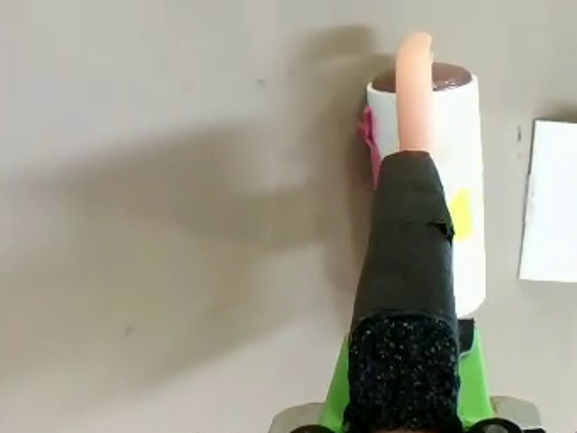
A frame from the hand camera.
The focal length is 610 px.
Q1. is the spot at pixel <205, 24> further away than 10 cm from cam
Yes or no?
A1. yes

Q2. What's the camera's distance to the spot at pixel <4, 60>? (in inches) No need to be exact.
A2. I'd say 6 in.

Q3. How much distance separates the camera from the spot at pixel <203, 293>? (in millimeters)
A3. Roughly 221 mm from the viewpoint.

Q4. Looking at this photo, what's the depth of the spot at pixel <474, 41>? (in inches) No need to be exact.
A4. Estimated at 12 in.

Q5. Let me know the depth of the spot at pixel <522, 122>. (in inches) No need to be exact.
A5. The spot at pixel <522, 122> sits about 13 in away.

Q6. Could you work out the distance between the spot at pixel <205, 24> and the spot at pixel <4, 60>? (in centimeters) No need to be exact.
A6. approx 7 cm

